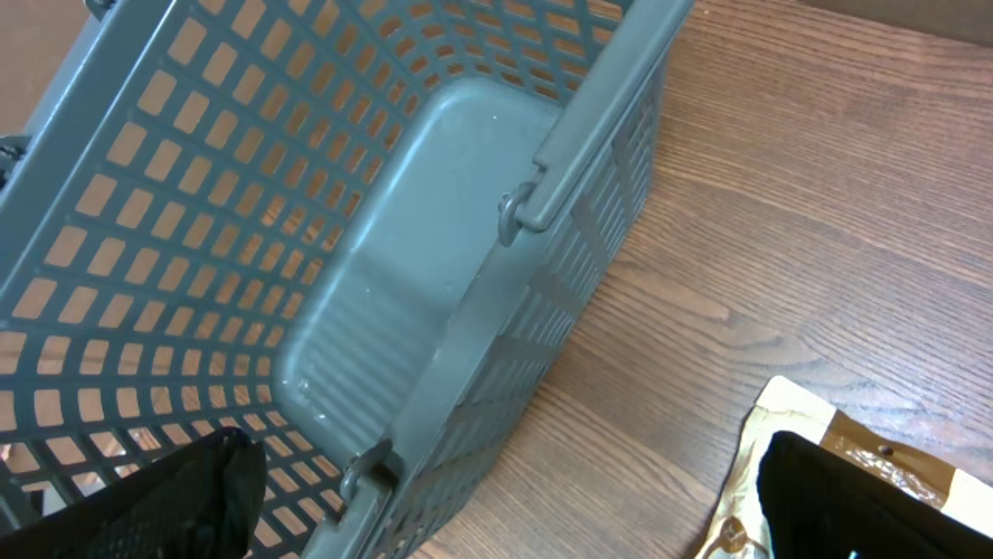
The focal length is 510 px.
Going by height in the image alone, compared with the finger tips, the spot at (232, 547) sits lower.
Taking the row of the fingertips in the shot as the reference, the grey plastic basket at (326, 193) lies above it.
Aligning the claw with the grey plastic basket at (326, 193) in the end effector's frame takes 15.0 cm left and 5.3 cm down.
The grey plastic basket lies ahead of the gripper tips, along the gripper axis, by 35.6 cm.
